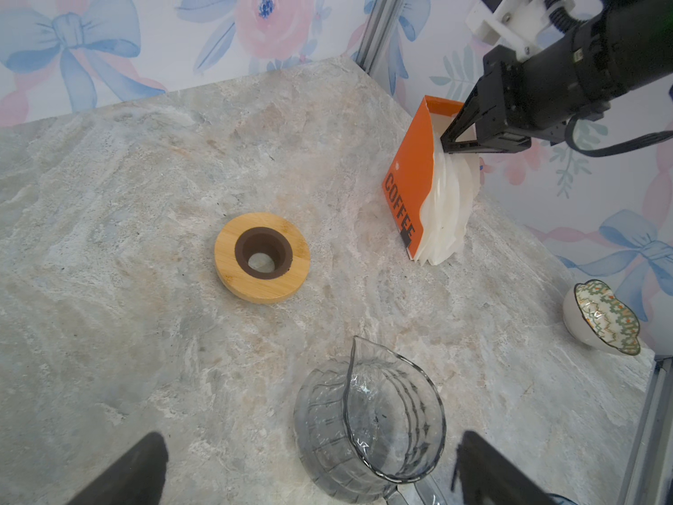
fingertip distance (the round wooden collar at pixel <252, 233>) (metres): 0.25
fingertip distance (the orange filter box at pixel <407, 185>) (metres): 0.36
